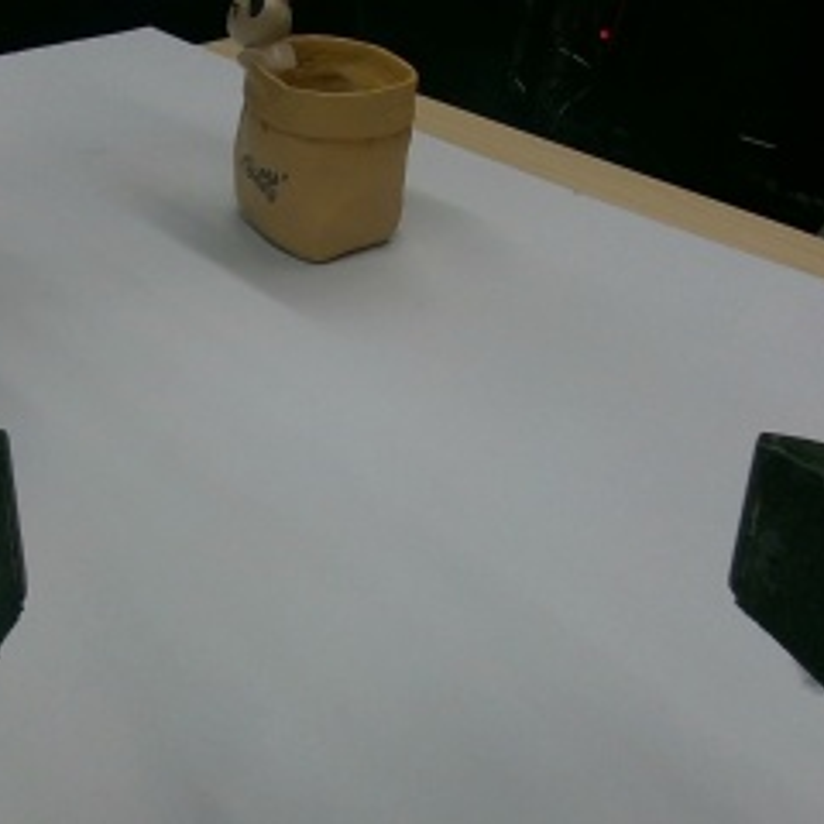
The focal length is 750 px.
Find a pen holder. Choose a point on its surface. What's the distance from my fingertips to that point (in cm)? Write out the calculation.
Where the fingertips would meet: at (369, 468), depth ≈ 11.2 cm
Pen holder: at (324, 128), depth ≈ 29.4 cm
Forward = object depth − fingertip depth = 29.4 − 11.2 = 18.2 cm
Right of the fingertips ≈ -0.3 cm
Down from the fingertips ≈ -12.1 cm
Total distance = √(forward² + right² + down²) = √(18.2² + (-0.3)² + (-12.1)²) = 21.9 cm
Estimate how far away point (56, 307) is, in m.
0.305
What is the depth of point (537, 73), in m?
1.626
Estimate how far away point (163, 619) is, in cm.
19.7
